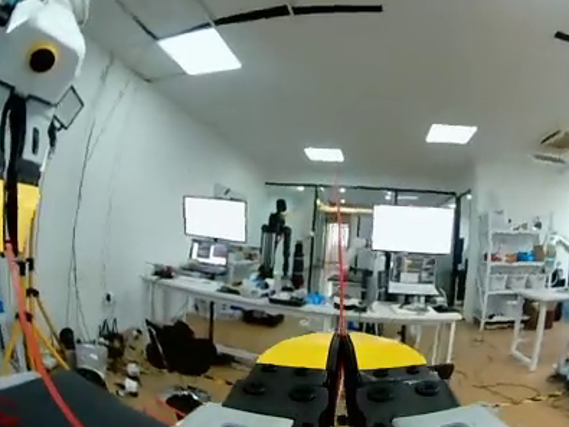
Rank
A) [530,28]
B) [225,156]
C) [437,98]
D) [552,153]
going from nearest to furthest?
1. [530,28]
2. [437,98]
3. [552,153]
4. [225,156]

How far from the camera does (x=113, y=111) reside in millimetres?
2439

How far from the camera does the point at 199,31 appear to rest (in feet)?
6.428

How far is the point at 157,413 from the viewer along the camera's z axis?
1496 millimetres

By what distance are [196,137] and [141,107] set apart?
1.133 metres

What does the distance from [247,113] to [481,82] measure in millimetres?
2642

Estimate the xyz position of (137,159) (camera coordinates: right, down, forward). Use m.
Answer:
(-1.557, -0.533, 2.879)

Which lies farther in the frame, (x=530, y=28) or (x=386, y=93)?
(x=386, y=93)

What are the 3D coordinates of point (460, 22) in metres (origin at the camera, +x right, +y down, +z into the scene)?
(1.091, -1.265, 1.448)

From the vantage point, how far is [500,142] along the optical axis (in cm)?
314.7

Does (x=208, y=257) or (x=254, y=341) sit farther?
(x=254, y=341)

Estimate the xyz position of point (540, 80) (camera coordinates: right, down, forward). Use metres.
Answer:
(2.118, -1.148, 1.697)

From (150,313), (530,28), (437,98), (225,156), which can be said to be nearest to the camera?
(530,28)

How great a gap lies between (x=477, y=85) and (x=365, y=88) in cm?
107.1

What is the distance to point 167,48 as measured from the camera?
2.182m

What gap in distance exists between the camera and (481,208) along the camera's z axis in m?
3.948

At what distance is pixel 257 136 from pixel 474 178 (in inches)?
136.74

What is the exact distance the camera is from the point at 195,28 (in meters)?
1.938

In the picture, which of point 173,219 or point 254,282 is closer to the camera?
point 254,282

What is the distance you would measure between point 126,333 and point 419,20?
3654 millimetres

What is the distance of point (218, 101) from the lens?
10.772 ft

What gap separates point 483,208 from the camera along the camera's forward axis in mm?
3940

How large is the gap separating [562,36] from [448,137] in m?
2.289
